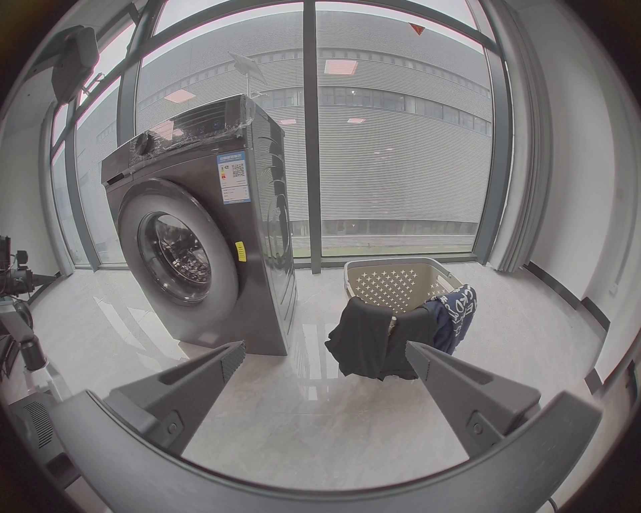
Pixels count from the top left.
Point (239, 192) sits 35 centimetres from the camera.
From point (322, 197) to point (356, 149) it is 38 centimetres.
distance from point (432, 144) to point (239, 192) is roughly 128 centimetres
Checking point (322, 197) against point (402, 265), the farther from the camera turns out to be point (322, 197).
